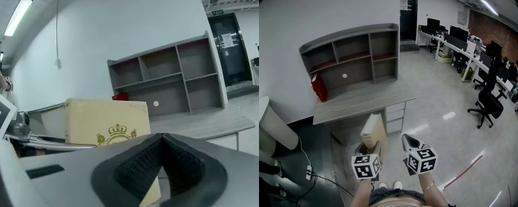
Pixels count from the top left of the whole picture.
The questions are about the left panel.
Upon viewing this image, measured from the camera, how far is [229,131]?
1.303 ft

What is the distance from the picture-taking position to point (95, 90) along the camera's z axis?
1.272m

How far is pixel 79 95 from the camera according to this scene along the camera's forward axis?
141.8 centimetres

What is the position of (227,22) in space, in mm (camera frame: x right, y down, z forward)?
(2813, -2376, 1908)

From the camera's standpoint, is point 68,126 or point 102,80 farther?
point 102,80

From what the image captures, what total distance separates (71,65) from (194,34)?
1.457m

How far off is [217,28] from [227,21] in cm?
42.8

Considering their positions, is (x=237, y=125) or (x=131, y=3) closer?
(x=237, y=125)

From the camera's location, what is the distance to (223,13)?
1779mm

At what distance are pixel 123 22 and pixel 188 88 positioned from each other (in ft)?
2.929

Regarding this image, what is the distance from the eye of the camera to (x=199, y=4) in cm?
58.3

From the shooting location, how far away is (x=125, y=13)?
918 mm

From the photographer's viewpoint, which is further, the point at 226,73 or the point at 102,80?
the point at 226,73

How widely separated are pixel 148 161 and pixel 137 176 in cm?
1.8

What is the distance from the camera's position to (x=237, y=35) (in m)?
1.875

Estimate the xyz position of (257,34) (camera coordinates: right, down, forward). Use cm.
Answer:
(368.2, -190.8, 144.8)

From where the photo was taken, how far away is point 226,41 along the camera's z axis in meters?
2.125
